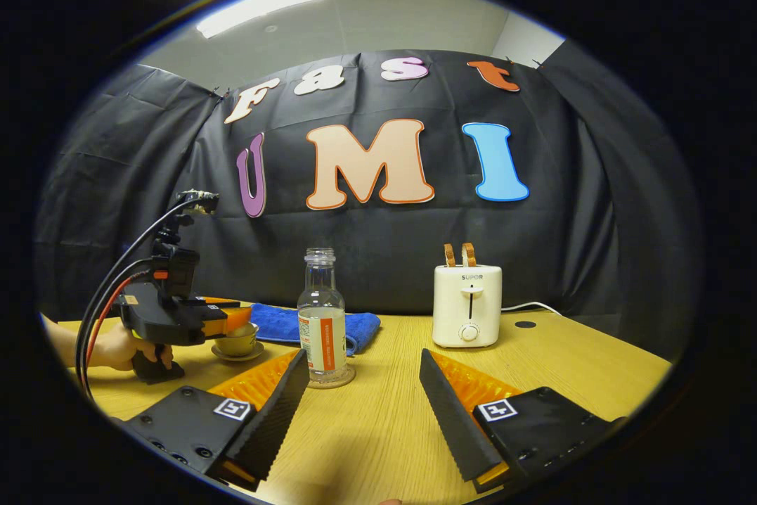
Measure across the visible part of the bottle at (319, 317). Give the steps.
Real size ≈ 5.8 cm
Edges: (298, 321), (344, 314)
Size in the image = sqrt((344 - 298)^2 + (321 - 314)^2) = 47 px
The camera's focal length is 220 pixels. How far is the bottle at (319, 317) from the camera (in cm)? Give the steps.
Distance = focal length * real size / size in the image = 220 * 5.8 / 47 = 27.1 cm
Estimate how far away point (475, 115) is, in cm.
52.5
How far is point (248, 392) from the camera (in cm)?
8.0
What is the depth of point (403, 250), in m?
0.603
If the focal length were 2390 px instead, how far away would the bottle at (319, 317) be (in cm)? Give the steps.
Distance = focal length * real size / size in the image = 2390 * 5.8 / 47 = 294.9 cm
